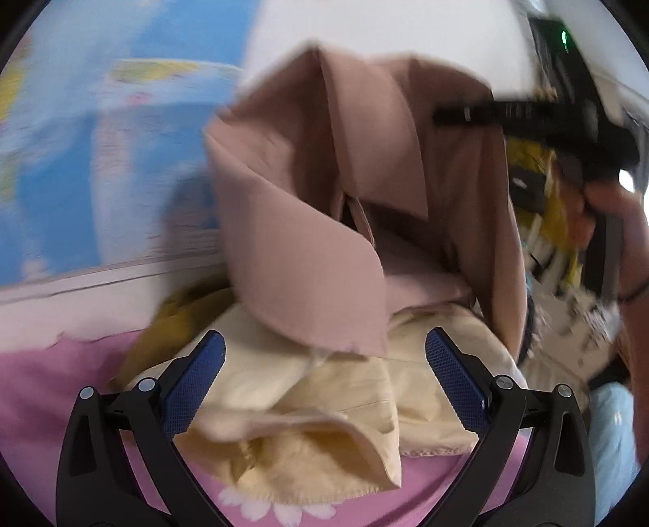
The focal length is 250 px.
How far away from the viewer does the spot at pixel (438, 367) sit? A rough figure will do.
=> 9 centimetres
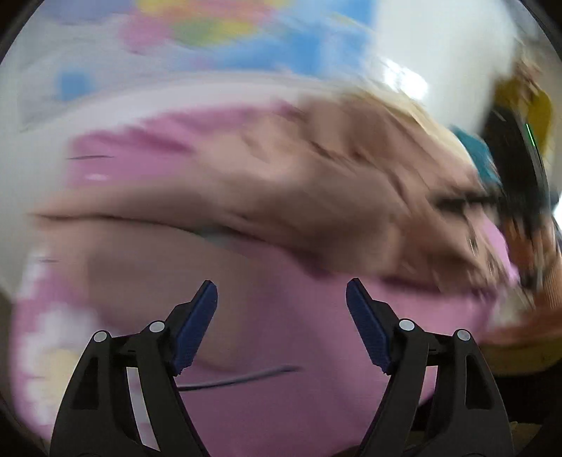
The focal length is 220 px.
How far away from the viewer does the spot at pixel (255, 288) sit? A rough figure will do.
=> 21 centimetres
